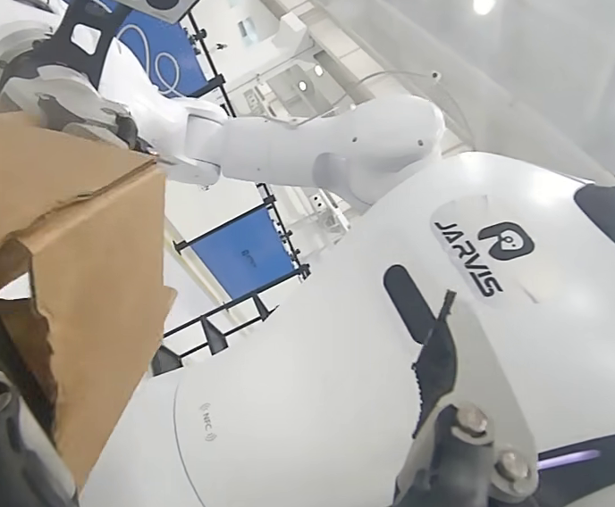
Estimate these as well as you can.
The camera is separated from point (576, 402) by 10.9 inches.
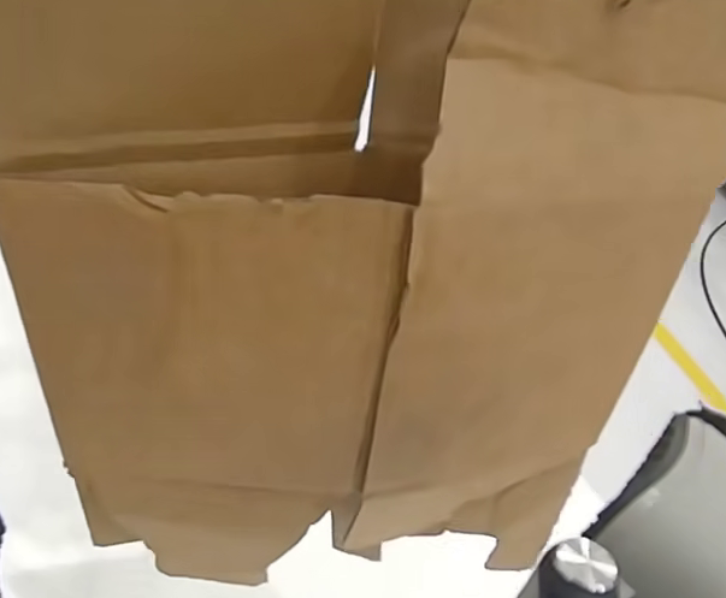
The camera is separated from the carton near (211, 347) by 4.9 inches.
